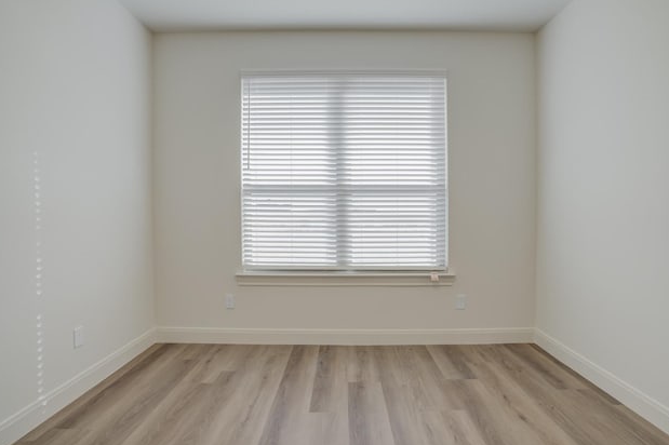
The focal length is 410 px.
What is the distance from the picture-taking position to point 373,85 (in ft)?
11.5

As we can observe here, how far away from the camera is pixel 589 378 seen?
2.76 m

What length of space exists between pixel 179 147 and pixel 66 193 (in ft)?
4.04

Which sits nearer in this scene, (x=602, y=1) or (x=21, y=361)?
(x=21, y=361)

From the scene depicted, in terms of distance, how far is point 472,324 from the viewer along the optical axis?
139 inches

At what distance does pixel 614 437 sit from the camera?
205 cm

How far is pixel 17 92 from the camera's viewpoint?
6.88 feet

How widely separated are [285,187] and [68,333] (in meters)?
1.86

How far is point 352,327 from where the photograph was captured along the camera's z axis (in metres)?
3.53

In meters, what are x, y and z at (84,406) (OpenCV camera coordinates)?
(-1.48, 1.10, 2.44)

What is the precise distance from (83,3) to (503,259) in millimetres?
3658

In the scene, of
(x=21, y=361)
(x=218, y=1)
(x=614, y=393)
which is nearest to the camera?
(x=21, y=361)

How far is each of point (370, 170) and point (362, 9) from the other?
1259mm

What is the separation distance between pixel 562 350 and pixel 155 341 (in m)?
3.35

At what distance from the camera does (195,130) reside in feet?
11.7

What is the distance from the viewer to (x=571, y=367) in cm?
297

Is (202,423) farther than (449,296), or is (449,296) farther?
(449,296)

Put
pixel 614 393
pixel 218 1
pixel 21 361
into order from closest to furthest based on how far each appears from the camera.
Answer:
1. pixel 21 361
2. pixel 614 393
3. pixel 218 1

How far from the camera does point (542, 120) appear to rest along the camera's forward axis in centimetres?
343

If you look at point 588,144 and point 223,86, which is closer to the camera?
point 588,144

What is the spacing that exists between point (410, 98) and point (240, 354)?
8.42ft

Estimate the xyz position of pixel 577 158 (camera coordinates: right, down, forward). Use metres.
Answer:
(1.76, -0.47, 2.92)

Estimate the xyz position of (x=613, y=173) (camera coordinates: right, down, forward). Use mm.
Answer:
(1754, -309, 2534)
